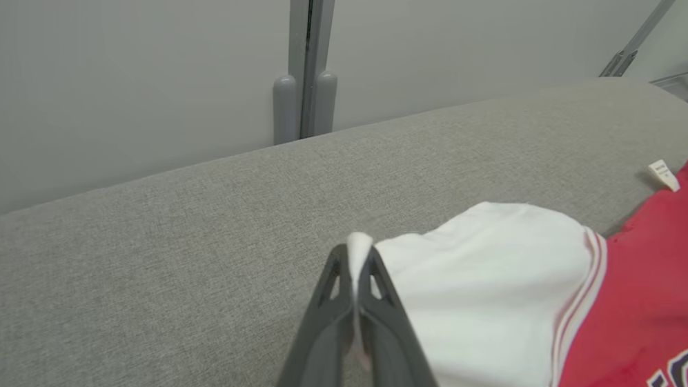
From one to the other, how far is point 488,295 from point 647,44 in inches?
48.89

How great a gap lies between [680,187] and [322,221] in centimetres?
32.8

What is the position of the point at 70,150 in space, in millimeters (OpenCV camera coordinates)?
(-374, -58, 481)

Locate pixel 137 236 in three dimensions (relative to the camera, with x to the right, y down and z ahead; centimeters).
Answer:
(-11.9, 2.5, 20.0)

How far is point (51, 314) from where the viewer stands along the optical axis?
0.534ft

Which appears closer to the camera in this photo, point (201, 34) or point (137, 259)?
point (137, 259)

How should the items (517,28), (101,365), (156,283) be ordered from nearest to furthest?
(101,365) → (156,283) → (517,28)

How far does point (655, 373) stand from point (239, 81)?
559 mm

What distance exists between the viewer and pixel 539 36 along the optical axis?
29.52 inches

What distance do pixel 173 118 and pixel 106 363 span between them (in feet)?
1.44

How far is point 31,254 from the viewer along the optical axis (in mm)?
187

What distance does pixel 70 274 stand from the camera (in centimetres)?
17.9

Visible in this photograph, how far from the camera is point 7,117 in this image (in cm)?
41.3

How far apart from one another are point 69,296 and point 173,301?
0.172 feet

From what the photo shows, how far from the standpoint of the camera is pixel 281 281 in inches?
7.29

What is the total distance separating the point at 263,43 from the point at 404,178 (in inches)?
14.00

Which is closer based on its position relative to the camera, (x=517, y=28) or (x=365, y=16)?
(x=365, y=16)

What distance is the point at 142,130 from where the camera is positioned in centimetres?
51.0

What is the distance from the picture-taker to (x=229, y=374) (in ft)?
0.49

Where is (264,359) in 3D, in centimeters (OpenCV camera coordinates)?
(-3.7, 7.9, 15.4)

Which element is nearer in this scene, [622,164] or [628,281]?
[628,281]

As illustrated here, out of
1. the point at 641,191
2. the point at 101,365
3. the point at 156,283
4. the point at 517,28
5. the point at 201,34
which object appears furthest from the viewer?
the point at 517,28

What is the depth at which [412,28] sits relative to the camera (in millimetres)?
601
